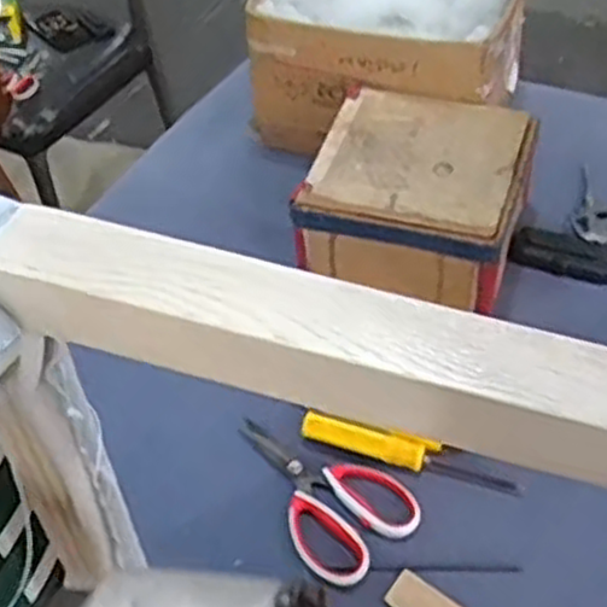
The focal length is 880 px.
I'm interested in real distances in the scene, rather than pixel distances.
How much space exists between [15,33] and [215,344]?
6.076ft

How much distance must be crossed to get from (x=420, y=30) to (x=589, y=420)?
80.8cm

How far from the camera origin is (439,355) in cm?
32.3

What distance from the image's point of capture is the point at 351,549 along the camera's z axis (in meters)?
0.768

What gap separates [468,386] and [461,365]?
0.39 inches

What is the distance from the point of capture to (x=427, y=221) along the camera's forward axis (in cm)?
87.5

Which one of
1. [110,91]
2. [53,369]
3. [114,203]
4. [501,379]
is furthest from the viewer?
[110,91]

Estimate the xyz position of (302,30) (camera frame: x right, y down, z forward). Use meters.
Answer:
(-0.001, -0.313, 0.992)

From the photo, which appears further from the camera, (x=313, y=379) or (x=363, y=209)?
(x=363, y=209)

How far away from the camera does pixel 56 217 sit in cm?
37.9

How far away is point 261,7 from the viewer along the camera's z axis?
103.9 centimetres

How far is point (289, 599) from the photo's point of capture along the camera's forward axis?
30.0cm

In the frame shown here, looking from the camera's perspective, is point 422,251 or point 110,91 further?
point 110,91

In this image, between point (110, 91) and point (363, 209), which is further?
point (110, 91)

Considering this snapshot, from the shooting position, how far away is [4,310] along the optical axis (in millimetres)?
384

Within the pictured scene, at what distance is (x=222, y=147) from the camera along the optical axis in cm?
117.7

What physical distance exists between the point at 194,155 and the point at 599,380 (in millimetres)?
959

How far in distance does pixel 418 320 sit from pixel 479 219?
0.560 m

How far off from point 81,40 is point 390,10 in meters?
1.179

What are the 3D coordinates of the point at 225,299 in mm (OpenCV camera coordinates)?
(-31, -2, 344)

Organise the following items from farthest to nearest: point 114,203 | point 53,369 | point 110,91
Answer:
1. point 110,91
2. point 114,203
3. point 53,369

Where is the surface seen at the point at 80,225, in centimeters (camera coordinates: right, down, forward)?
(-9.6, -3.4, 37.3)

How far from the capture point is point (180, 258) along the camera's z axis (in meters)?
0.359
